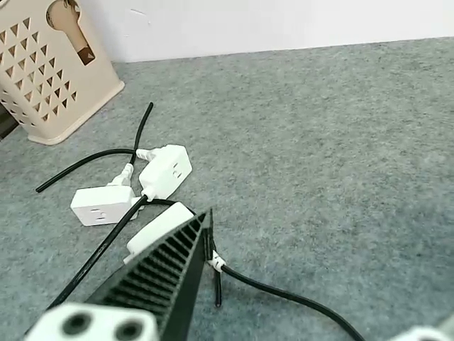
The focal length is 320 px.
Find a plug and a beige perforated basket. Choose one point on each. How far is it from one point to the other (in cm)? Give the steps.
Plug: pixel (167, 170), depth ≈ 27.0 cm
Beige perforated basket: pixel (51, 92), depth ≈ 37.2 cm
Gap across the image ≈ 17.7 cm
Depth gap = 37.2 - 27.0 = 10.2 cm
Straight-line distance = sqrt(gap across the image^2 + depth gap^2) = sqrt(17.7^2 + 10.2^2) = 20.4 cm
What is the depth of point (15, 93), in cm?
33.9
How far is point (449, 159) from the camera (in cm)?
24.1
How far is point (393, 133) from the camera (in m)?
0.273
